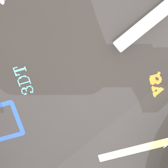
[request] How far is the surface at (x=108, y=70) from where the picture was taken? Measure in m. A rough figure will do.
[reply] That's 0.15 m.
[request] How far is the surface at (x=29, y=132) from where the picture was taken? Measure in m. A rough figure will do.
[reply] That's 0.16 m.
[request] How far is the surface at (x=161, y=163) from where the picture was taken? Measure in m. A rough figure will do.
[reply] That's 0.16 m.
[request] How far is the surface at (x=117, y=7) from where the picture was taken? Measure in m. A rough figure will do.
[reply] That's 0.14 m.
